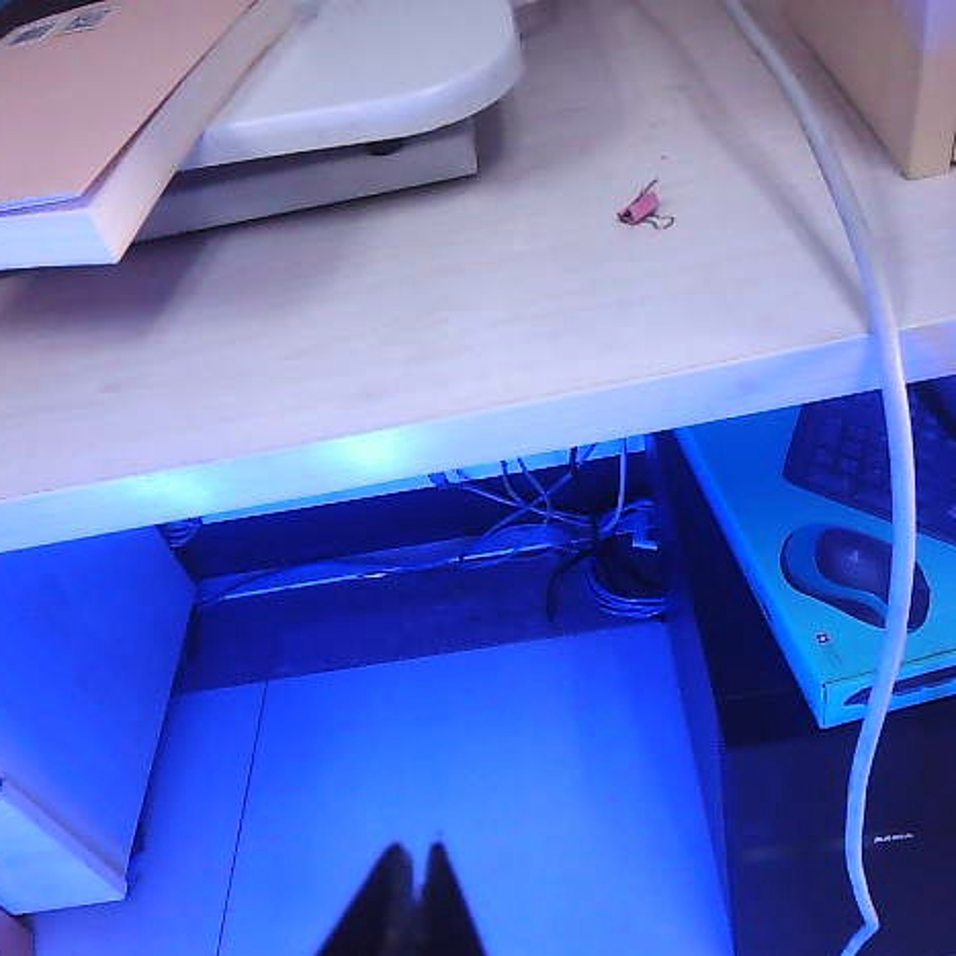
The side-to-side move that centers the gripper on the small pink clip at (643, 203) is 5.8 centimetres to the right.
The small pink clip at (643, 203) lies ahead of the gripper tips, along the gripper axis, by 32.9 centimetres.
